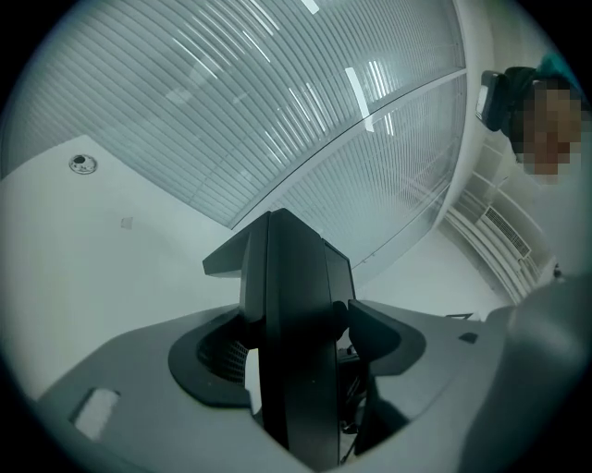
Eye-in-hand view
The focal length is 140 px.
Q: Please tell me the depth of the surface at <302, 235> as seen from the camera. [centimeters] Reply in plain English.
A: The surface at <302, 235> is at a depth of 11.4 centimeters.
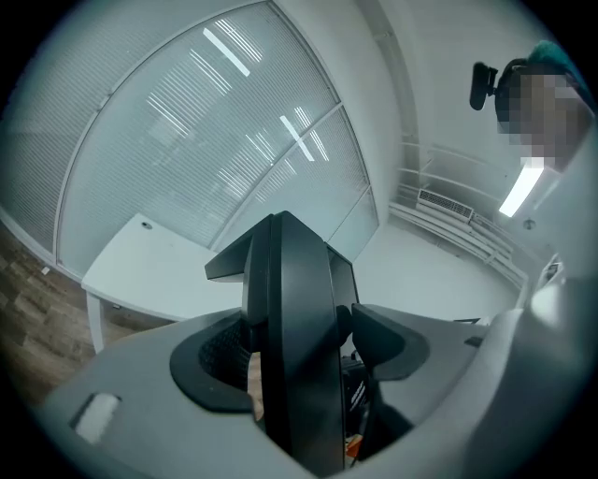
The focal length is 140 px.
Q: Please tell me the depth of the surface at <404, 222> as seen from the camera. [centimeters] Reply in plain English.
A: The surface at <404, 222> is at a depth of 249.4 centimeters.
